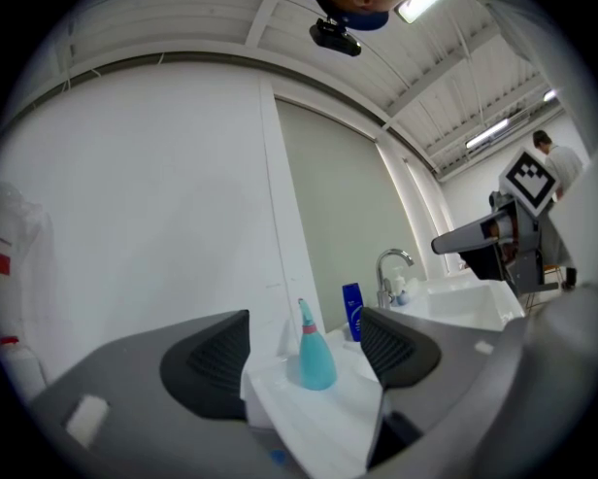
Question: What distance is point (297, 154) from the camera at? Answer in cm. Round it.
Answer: about 80 centimeters

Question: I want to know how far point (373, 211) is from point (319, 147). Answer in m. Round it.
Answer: about 0.60 meters

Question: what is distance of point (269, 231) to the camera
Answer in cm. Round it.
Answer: about 43 centimeters

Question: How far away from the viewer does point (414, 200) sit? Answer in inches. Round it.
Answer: about 50 inches

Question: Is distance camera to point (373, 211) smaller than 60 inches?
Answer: yes

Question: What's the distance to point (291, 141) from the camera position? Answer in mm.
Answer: about 826 millimeters

